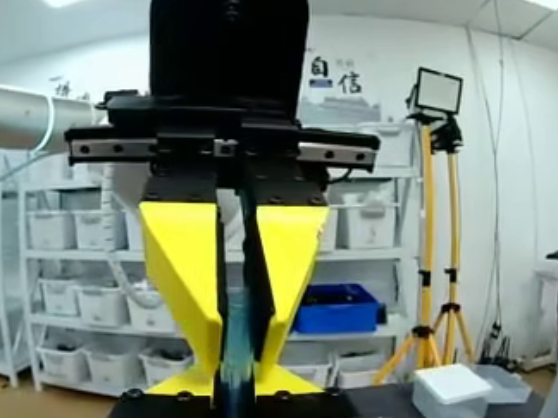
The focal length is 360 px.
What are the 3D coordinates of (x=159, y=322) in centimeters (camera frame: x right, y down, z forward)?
(-60.6, 58.3, 172.8)

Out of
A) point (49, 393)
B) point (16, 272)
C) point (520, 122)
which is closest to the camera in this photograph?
point (49, 393)

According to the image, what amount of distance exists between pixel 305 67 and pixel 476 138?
134.7 centimetres

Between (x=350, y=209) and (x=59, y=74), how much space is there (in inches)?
98.93

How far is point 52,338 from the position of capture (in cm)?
205.1

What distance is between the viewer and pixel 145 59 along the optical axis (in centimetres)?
245.8

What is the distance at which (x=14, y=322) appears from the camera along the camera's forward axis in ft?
6.578

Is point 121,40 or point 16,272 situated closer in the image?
point 16,272

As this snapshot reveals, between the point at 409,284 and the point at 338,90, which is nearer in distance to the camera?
the point at 409,284

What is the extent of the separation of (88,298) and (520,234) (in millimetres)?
2968

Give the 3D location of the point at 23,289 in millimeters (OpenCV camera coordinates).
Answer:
(-1581, 497, 1816)

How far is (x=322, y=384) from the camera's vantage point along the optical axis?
5.867 feet

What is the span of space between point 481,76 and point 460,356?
2086mm

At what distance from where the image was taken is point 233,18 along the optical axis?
14.4 cm

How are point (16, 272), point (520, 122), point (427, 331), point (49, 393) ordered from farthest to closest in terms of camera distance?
1. point (520, 122)
2. point (16, 272)
3. point (49, 393)
4. point (427, 331)

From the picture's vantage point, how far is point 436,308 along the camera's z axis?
2235 millimetres

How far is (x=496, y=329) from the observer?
2.187m

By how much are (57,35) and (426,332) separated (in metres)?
3.279

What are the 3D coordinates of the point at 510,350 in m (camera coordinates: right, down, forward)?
(1.830, 1.043, 2.240)

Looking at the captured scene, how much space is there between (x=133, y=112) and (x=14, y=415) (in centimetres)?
229.7

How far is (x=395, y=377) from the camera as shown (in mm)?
1987

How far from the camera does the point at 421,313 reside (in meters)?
1.699

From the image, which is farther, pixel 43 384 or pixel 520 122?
pixel 520 122
